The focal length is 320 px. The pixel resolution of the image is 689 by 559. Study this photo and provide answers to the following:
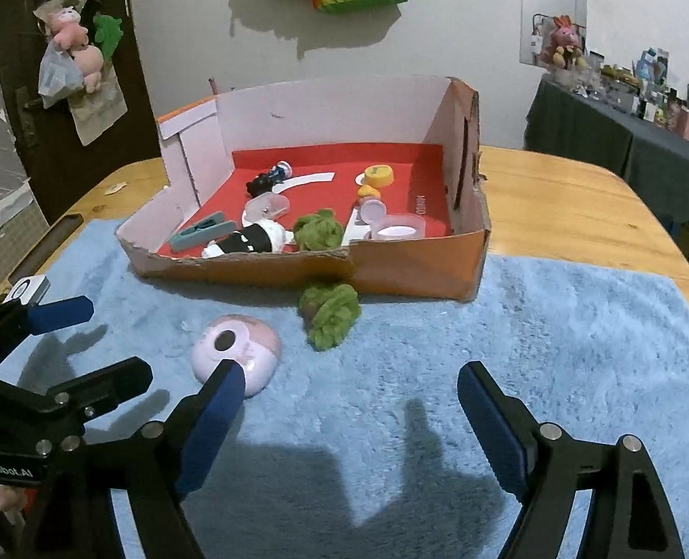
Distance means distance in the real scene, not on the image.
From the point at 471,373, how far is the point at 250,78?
55.30 inches

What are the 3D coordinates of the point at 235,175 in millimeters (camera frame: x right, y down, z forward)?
(-132, -126, 357)

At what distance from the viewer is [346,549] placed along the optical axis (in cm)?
9.4

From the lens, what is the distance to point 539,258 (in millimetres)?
206

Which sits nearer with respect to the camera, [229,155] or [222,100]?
[222,100]

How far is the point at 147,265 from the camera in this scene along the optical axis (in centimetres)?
21.2

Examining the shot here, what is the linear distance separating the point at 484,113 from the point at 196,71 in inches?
49.11

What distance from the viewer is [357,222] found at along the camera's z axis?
255mm

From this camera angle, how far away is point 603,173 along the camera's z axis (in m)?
0.329

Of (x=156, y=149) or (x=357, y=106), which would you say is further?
(x=156, y=149)

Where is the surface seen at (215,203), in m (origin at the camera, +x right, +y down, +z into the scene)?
(-0.137, -0.081, 0.312)

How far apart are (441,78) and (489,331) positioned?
246 mm

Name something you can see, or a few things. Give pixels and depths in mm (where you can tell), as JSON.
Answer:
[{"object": "cardboard box", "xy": [403, 271], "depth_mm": 170}, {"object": "round wooden table", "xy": [558, 183], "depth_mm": 305}, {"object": "green fuzzy ball", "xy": [330, 311], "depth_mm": 165}, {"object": "cluttered dark table", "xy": [661, 121]}]

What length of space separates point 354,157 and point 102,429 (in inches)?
13.44

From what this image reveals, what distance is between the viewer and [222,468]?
4.91 inches

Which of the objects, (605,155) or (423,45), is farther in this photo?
(423,45)

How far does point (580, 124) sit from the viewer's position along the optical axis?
0.631 m

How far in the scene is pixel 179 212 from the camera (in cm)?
28.2
